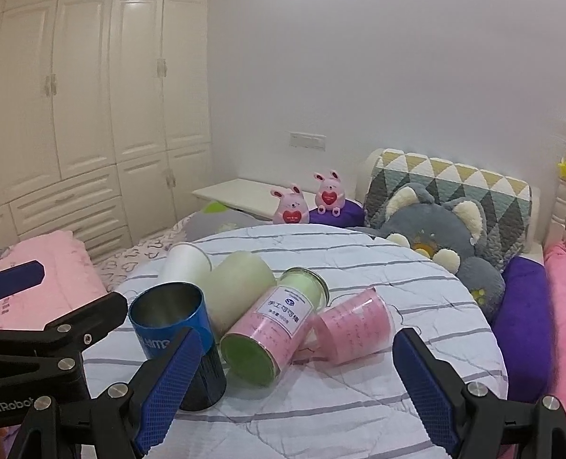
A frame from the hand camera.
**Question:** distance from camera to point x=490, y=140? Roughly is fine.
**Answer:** 0.9 meters.

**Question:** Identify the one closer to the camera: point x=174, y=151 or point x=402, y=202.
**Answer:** Point x=402, y=202.

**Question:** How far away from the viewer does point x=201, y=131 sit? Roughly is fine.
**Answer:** 2.1 meters.

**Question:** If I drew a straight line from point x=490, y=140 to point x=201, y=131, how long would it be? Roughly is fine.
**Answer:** 1.9 meters.

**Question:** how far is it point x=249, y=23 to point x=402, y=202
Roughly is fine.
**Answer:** 1.5 meters.

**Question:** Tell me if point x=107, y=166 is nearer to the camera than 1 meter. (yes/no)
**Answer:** No.

